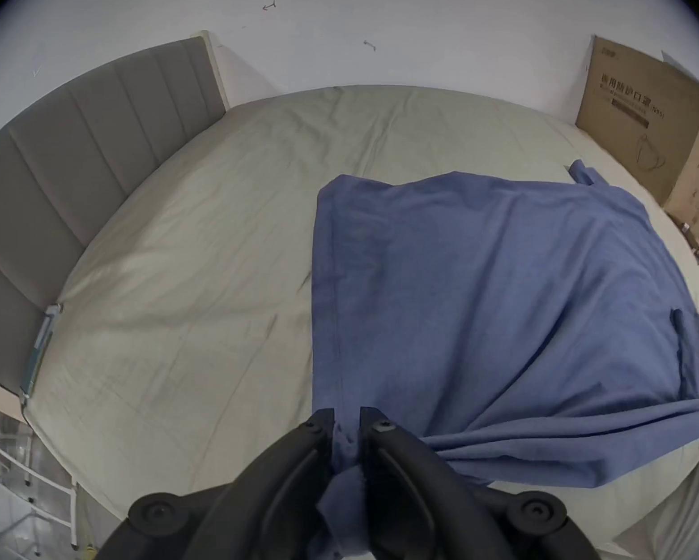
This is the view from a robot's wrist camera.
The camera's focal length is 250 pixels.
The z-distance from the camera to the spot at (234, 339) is 0.183 metres.
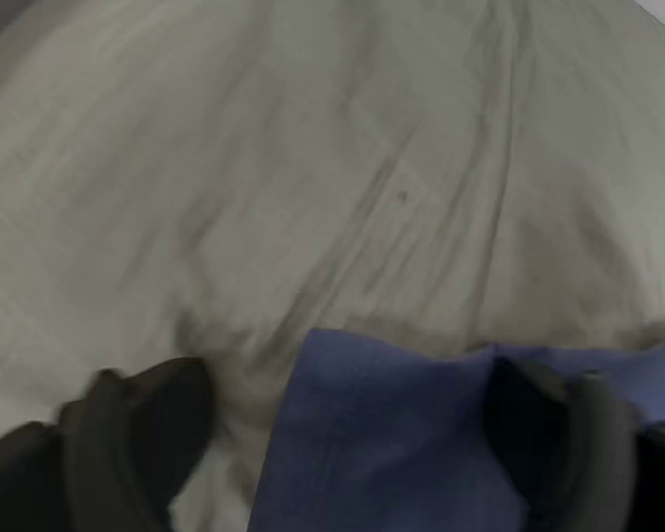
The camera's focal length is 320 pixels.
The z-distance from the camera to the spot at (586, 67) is 0.150 metres.
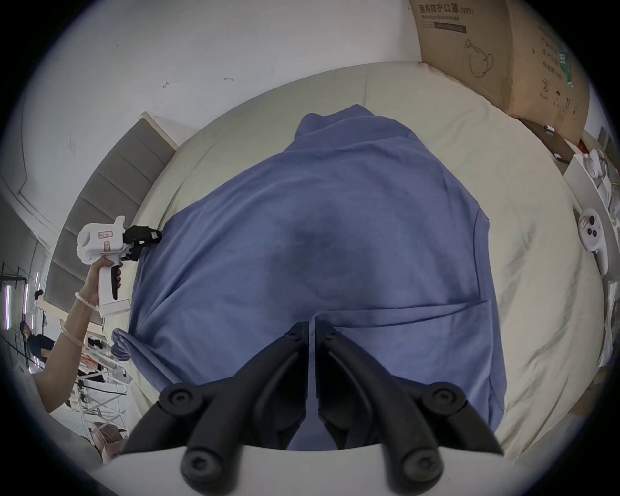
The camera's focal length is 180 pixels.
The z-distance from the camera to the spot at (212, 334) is 0.188 metres.
